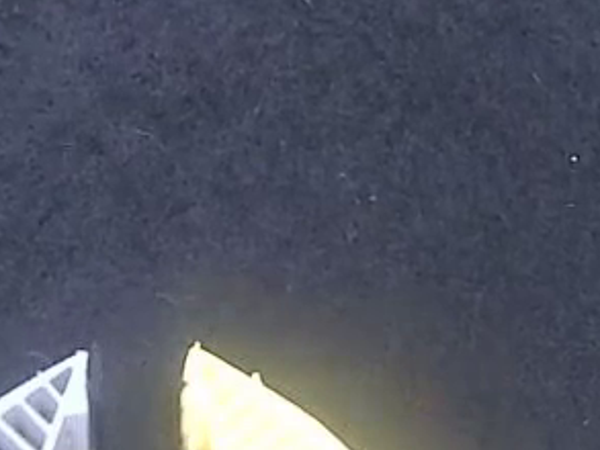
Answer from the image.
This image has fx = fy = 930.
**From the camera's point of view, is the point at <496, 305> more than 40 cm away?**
No.

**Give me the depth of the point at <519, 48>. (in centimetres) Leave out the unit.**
22.3

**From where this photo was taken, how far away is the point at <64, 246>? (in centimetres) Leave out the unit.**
16.6

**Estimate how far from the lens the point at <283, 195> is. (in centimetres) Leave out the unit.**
18.8

